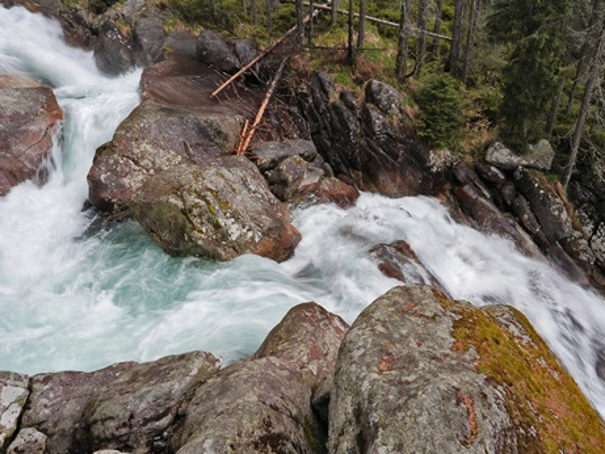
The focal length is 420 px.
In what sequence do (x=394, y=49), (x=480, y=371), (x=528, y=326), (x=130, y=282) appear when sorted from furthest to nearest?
1. (x=394, y=49)
2. (x=130, y=282)
3. (x=528, y=326)
4. (x=480, y=371)

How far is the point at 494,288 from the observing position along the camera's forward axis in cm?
1273

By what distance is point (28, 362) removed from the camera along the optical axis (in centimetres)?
791

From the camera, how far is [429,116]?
15.5 m

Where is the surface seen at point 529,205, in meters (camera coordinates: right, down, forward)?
(8.42, -0.81, 15.32)

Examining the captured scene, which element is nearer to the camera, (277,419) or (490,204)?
(277,419)

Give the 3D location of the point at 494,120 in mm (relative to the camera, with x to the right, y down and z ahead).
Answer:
(7610, -4253, 16360)

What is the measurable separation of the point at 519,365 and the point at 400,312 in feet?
4.23

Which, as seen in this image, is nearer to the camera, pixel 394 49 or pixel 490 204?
pixel 490 204

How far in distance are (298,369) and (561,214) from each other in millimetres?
13605

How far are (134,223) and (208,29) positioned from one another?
12846mm

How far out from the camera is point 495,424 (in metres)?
3.34

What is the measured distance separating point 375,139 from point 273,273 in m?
7.74

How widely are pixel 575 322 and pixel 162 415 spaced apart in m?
12.4

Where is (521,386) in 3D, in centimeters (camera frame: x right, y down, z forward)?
(208, 151, 398)

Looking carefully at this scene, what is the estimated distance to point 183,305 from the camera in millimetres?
9165

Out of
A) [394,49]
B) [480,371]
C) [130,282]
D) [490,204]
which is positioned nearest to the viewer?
[480,371]

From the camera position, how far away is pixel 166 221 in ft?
33.9

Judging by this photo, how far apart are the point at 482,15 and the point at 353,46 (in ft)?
24.9

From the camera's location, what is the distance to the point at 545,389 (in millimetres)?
4320

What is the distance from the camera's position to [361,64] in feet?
56.2

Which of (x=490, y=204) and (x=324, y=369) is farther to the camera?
(x=490, y=204)

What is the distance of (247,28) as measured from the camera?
20505mm
